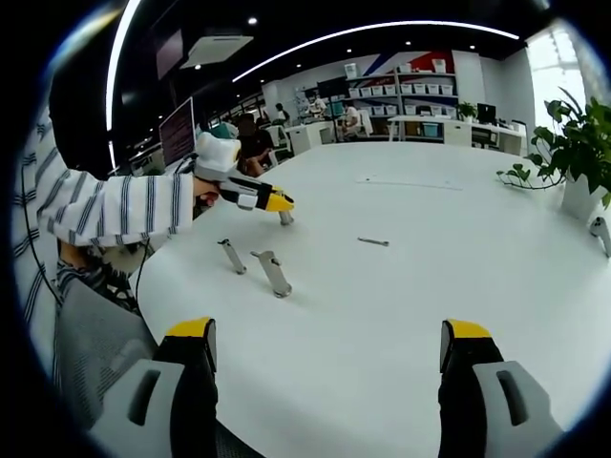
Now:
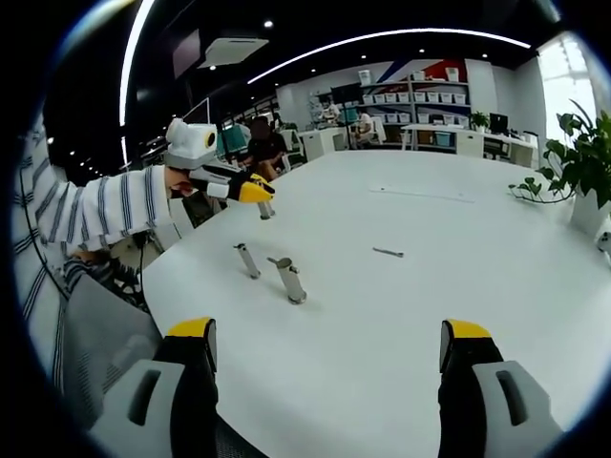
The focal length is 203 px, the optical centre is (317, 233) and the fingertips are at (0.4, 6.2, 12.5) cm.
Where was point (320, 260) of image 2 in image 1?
[305, 253]
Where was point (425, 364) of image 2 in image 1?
[419, 359]
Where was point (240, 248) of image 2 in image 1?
[224, 244]
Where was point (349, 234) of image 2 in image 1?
[335, 225]
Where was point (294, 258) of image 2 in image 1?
[277, 250]
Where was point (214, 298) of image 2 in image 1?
[204, 296]
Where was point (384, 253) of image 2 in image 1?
[368, 242]
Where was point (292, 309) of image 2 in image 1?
[280, 303]
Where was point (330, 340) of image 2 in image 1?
[319, 333]
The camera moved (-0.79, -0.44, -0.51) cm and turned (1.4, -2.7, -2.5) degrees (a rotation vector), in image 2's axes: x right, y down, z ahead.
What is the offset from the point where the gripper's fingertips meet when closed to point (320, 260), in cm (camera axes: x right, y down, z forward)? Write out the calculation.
Same point in image 1: (305, 253)
Lens distortion: small
With the camera's turn undone = (305, 253) rotated by (-1.4, 2.7, 2.5) degrees = (314, 258)
Parallax in x = 314 - 320 = -6 px, too small to triangulate
Estimated depth ≈ 32.4 cm
Right of the camera = (x - centre x) · depth / focal length = (320 - 317) · 32.4 / 203 = 0.5 cm
Down from the camera = (y - centre y) · depth / focal length = (260 - 233) · 32.4 / 203 = 4.3 cm
From the fingertips = (right, down, depth) - fingertips = (0.5, 4.3, 32.4) - (0.4, 6.2, 12.5) = (0.1, -1.9, 19.9) cm
If I closed now, would that point be between the fingertips? no
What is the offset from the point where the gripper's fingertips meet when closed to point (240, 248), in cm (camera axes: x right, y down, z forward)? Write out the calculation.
Same point in image 1: (224, 244)
Lens distortion: small
With the camera's turn undone = (224, 244) rotated by (-1.4, 2.7, 2.5) degrees = (235, 245)
Parallax in x = 235 - 240 = -5 px, too small to triangulate
Estimated depth ≈ 28.6 cm
Right of the camera ≈ -11.6 cm
Down from the camera ≈ 2.2 cm
From the fingertips = (right, down, depth) - fingertips = (-11.6, 2.2, 28.6) - (0.4, 6.2, 12.5) = (-12.0, -4.0, 16.1) cm
If I closed now, would that point be between the fingertips? no
